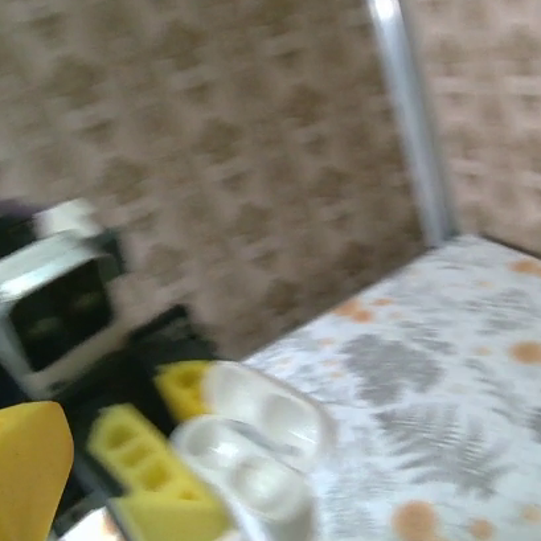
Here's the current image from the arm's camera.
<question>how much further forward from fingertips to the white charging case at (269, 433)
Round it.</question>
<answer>6 cm forward.</answer>
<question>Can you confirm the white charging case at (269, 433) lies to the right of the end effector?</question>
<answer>No.</answer>
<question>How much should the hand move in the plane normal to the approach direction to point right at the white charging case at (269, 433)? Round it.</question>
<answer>2 cm left and 7 cm down.</answer>
